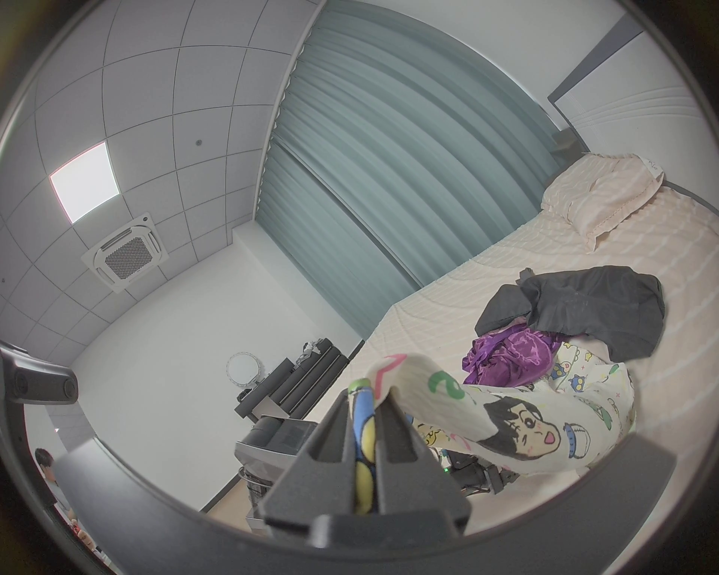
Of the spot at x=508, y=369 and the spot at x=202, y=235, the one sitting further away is the spot at x=202, y=235.
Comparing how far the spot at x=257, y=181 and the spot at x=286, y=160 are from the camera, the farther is the spot at x=257, y=181.
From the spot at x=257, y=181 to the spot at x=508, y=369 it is 3.30 meters.
